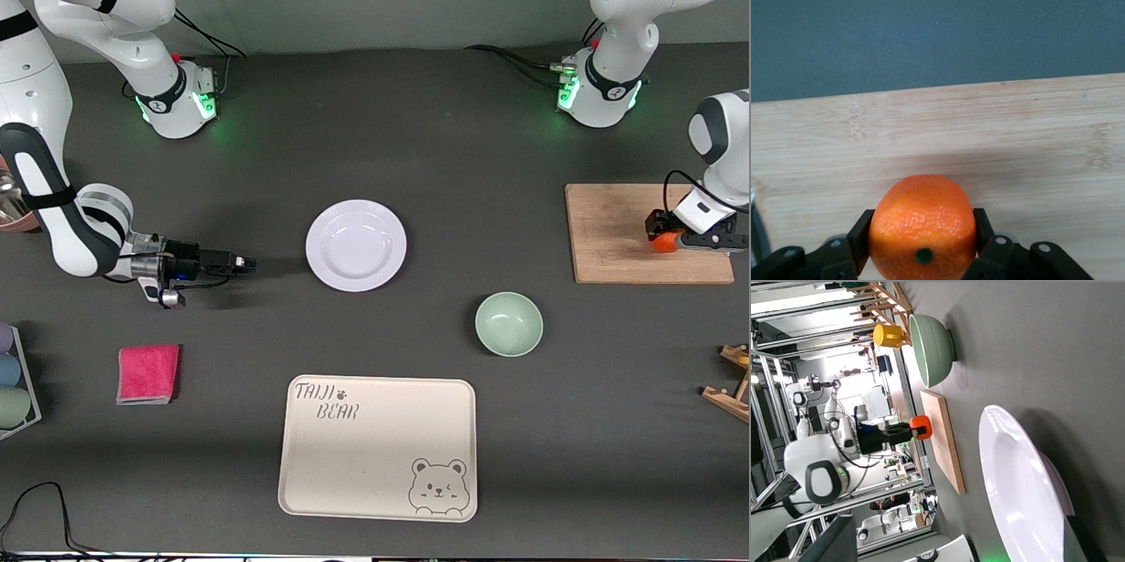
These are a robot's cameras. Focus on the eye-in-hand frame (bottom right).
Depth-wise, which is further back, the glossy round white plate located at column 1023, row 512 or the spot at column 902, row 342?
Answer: the spot at column 902, row 342
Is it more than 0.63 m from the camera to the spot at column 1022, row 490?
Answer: no
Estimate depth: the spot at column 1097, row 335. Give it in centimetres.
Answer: Maybe 21.4 cm.
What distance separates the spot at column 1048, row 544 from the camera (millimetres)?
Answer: 359 mm, roughly.
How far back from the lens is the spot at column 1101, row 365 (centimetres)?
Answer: Looks like 21.7 cm.
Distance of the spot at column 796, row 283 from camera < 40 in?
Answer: no
